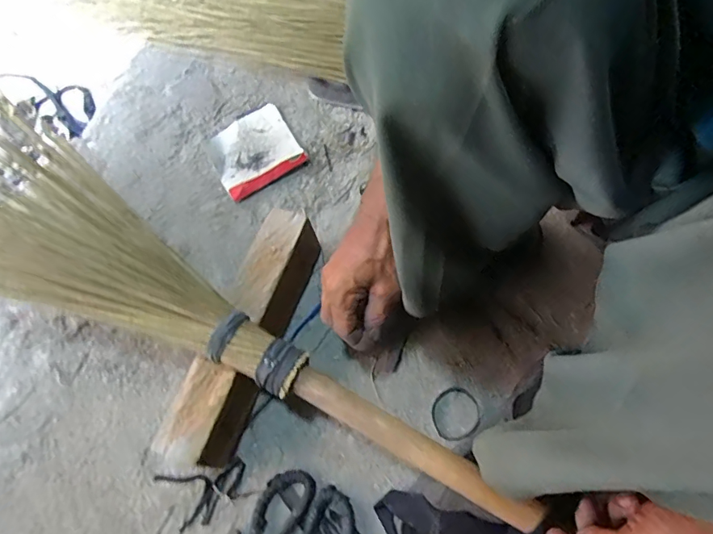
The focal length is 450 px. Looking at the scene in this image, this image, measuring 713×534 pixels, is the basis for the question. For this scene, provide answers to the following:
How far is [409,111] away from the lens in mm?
186

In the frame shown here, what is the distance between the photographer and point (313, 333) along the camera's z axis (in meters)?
0.600

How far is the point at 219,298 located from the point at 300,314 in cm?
14.3

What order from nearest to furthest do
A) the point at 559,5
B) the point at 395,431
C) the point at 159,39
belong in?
the point at 559,5
the point at 395,431
the point at 159,39

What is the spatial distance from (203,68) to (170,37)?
0.280 feet

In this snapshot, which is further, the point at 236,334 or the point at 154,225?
the point at 154,225

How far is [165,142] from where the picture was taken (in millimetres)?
751

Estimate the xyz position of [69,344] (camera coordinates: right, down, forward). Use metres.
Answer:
(-0.381, 0.105, 0.646)

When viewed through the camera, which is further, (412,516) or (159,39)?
(159,39)

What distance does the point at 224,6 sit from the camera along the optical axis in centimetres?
81.7

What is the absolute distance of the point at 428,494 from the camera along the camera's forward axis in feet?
1.570

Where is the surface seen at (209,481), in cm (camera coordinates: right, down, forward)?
(-17.0, 25.3, 55.0)

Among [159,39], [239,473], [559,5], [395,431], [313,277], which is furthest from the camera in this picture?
[159,39]

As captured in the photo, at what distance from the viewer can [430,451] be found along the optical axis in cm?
43.9

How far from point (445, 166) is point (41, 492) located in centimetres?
63.2

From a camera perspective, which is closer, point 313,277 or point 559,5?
point 559,5

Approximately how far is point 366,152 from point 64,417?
1.767 feet

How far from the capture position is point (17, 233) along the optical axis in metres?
0.488

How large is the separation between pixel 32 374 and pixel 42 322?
0.235 feet

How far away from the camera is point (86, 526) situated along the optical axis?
561 millimetres

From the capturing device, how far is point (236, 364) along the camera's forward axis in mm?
475

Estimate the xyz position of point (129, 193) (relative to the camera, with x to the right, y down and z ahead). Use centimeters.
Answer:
(-34.1, -11.2, 72.4)

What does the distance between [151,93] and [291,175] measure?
294 millimetres
